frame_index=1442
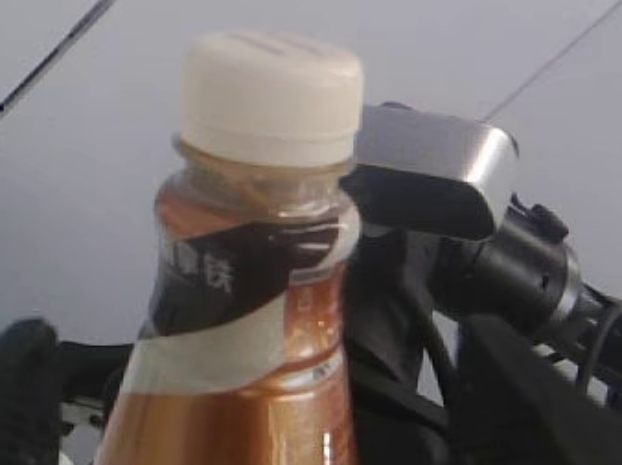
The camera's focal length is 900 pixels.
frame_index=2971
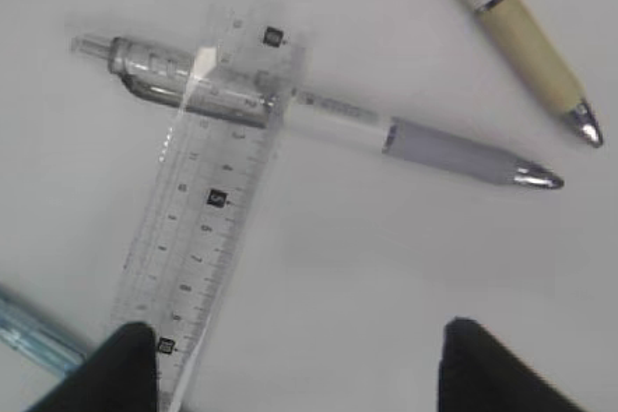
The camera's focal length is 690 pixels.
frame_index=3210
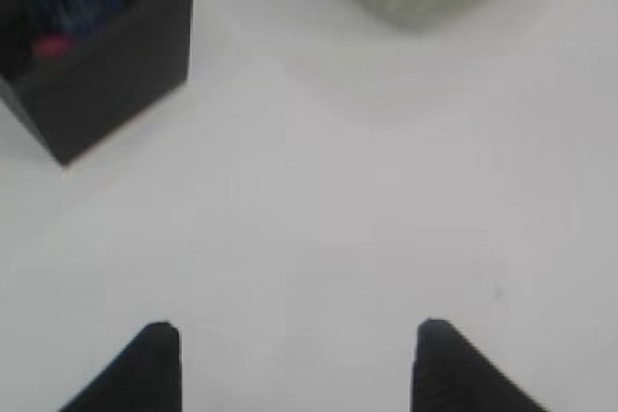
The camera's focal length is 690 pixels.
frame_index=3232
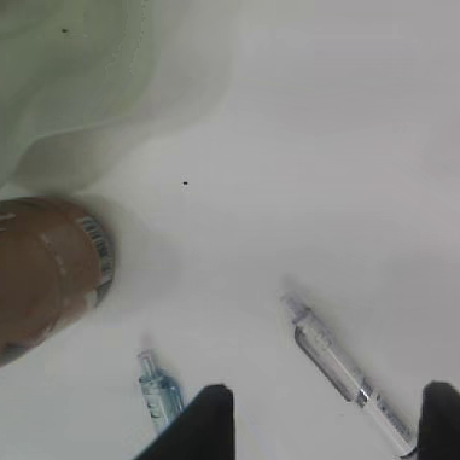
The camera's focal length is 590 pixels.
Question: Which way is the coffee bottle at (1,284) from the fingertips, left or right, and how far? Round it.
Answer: left 4 in

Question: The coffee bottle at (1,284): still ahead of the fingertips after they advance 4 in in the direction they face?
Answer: nope

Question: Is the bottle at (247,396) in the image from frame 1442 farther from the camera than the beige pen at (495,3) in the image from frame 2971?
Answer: nope

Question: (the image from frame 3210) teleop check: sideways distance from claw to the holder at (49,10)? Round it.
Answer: left 4 in

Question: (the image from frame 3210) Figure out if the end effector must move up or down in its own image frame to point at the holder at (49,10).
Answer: up

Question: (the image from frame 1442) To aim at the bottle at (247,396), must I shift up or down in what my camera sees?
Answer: down

